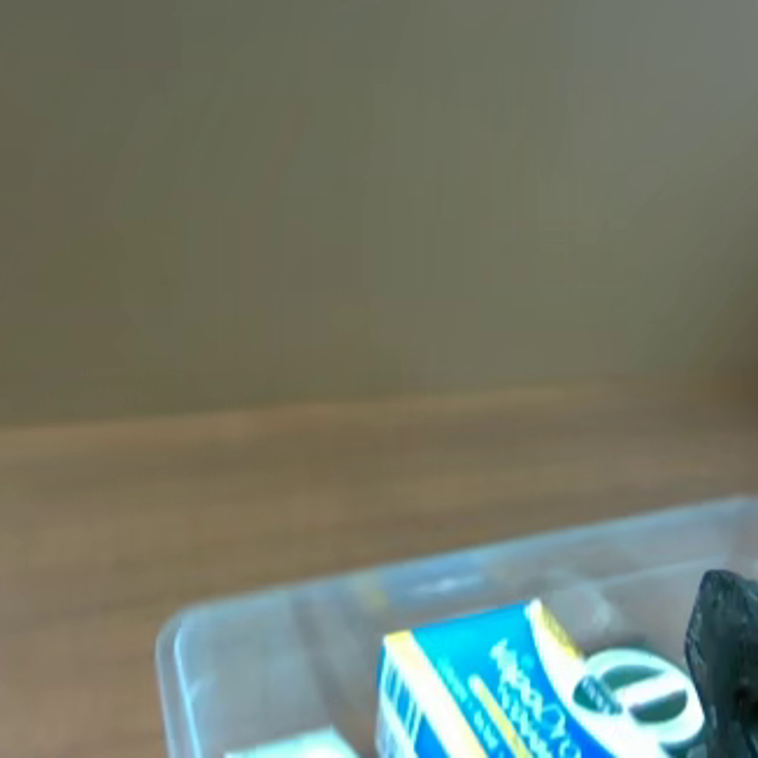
Q1. to reach the container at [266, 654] do the jaws go right? True or false?
A1. False.

Q2. How much farther forward along the gripper's axis is the container than the fingertips? Answer in mm. Just the number.
A2. 154

Q3. To aim straight at the container, how far up or down in the gripper's frame should the gripper travel? Answer in mm. Just the number. Count up as positive.
A3. -184

